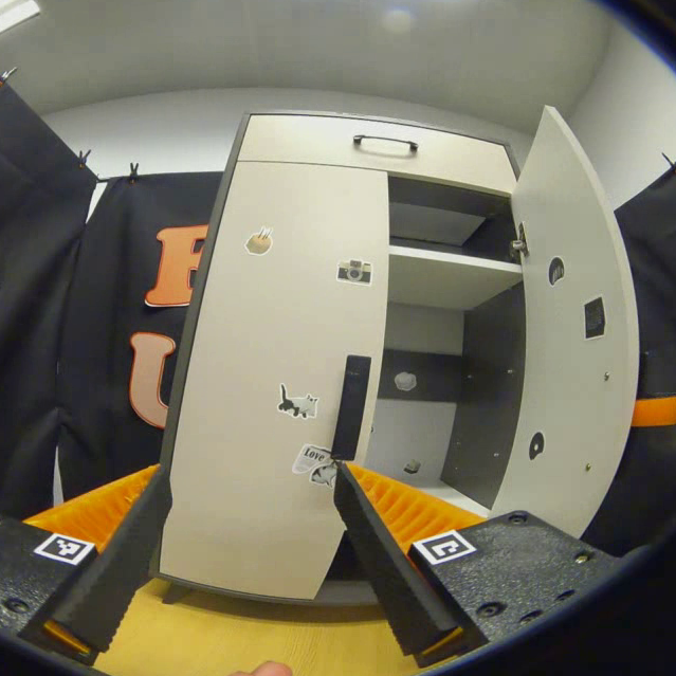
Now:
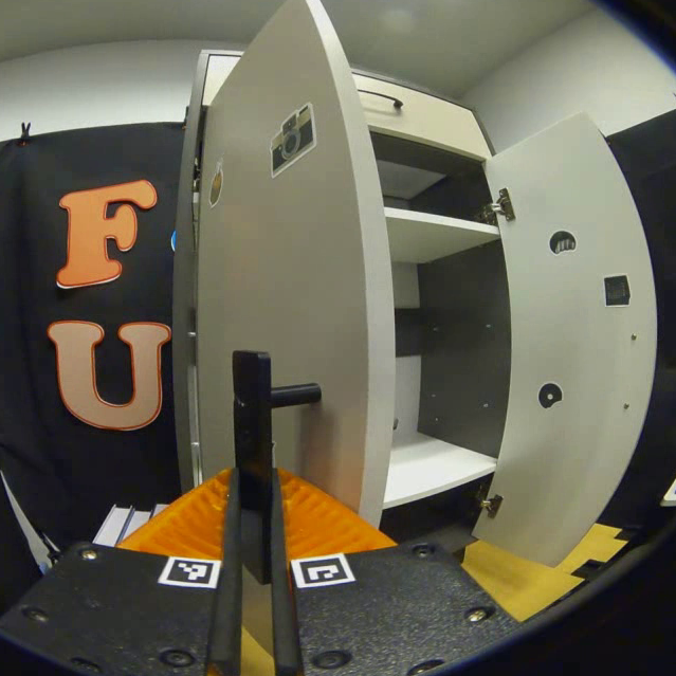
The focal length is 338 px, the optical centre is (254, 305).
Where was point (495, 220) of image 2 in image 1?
[519, 258]
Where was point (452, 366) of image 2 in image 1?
[478, 415]
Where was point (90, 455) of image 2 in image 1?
[141, 448]
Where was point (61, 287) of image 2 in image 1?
[148, 304]
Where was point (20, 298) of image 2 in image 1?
[114, 309]
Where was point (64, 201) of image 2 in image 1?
[161, 234]
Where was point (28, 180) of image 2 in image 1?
[133, 213]
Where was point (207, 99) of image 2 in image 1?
[244, 159]
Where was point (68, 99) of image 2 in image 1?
[178, 143]
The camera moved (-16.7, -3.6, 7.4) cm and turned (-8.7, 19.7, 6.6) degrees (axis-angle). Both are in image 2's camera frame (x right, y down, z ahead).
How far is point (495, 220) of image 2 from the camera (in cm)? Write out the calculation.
Match in image 1: (519, 258)
Lens distortion: too large to triangulate
Estimated depth ≈ 47.1 cm
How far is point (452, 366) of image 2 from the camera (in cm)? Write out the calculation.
Match in image 1: (478, 415)
Lens distortion: too large to triangulate
Estimated depth ≈ 62.0 cm
